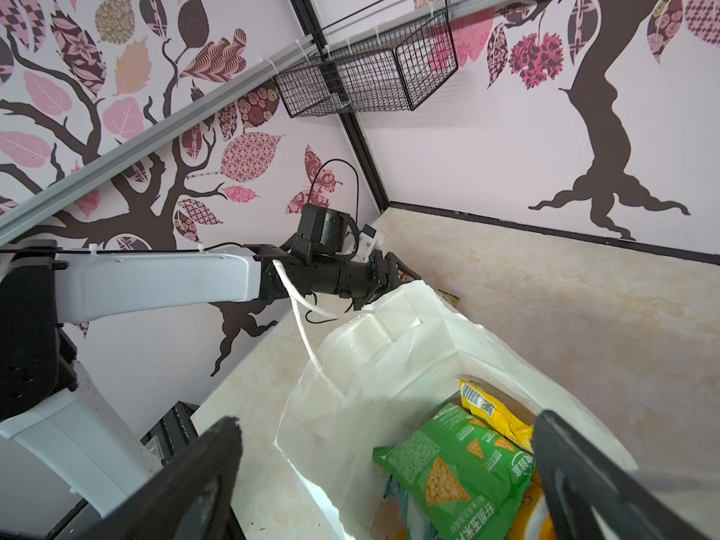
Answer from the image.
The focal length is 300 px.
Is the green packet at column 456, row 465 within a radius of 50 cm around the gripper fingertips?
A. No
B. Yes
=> B
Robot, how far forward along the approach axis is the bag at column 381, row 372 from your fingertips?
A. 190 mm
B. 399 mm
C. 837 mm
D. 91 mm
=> A
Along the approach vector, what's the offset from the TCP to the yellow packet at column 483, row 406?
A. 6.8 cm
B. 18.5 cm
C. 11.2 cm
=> B
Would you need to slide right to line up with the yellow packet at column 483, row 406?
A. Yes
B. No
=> A
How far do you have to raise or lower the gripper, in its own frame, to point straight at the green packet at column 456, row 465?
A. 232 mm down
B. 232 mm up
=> A
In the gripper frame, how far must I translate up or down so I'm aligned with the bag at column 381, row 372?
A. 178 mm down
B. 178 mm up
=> A
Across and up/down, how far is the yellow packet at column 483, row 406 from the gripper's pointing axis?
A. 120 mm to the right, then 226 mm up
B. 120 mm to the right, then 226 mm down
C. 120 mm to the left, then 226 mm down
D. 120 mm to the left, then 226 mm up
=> B
